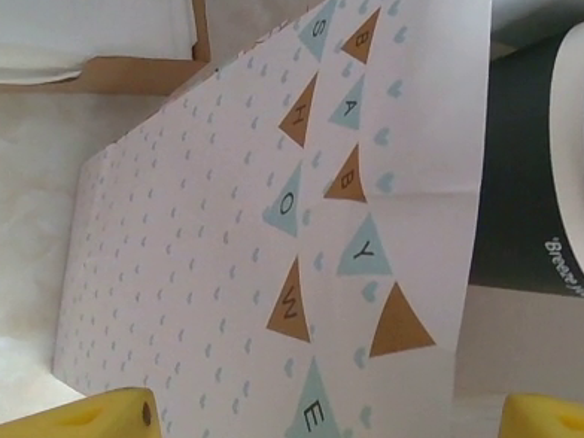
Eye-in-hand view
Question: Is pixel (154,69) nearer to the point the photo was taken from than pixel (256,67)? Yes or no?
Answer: no

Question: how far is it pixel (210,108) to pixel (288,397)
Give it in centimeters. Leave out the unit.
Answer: 9.6

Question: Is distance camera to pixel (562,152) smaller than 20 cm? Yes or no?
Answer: yes

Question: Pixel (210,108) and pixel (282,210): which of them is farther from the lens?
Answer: pixel (210,108)

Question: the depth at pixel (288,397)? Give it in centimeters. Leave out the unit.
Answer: 11.9

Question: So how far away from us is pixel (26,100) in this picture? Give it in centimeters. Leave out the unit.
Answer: 31.2

